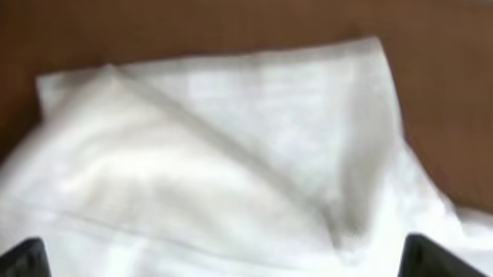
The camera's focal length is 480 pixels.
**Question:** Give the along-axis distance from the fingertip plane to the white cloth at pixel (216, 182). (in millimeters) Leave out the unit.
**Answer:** 121

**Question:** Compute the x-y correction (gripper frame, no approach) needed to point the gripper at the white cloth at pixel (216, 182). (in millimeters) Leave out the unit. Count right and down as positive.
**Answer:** (-6, 70)

